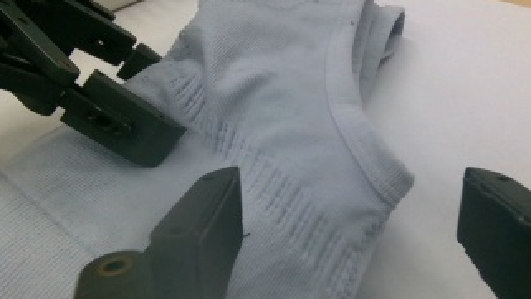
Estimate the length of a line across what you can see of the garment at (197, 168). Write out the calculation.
Physical size ≈ 16.0 cm
Opposite edges: (2, 168), (404, 168)
Size in pixels = 404 − 2 = 402 px
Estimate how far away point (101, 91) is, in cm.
14.4
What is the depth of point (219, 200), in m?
0.085
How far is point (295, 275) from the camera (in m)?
0.127
